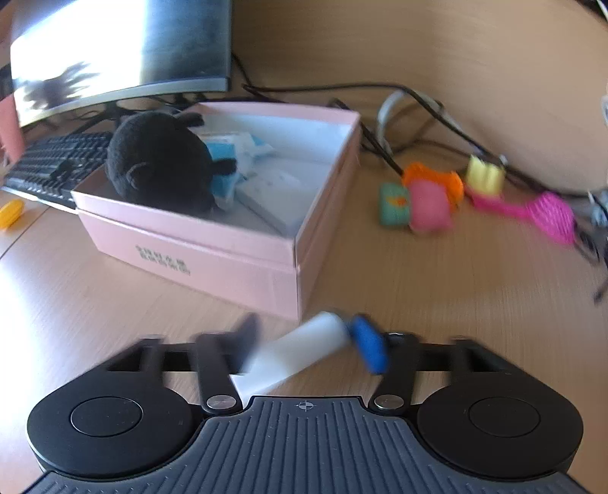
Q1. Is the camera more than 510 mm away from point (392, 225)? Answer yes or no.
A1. No

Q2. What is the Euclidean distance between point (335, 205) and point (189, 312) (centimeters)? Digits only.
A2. 13

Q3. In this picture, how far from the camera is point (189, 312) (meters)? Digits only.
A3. 0.18

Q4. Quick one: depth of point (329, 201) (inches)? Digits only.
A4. 7

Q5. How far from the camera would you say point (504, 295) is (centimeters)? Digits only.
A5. 19

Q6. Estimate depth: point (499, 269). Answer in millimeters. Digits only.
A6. 206

